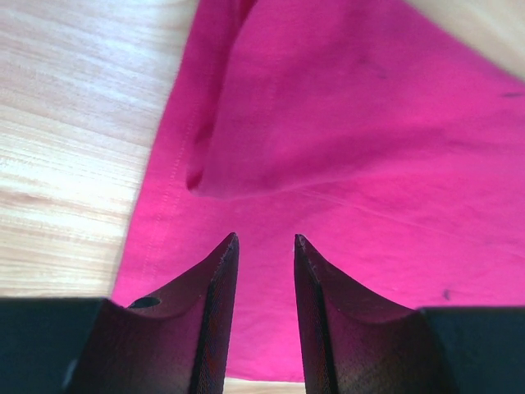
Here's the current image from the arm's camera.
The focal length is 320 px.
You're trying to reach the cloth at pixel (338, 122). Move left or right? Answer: right
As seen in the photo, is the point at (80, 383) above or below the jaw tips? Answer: below
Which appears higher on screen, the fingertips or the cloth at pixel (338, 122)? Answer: the cloth at pixel (338, 122)
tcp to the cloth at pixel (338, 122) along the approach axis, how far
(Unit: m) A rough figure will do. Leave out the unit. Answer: 0.05
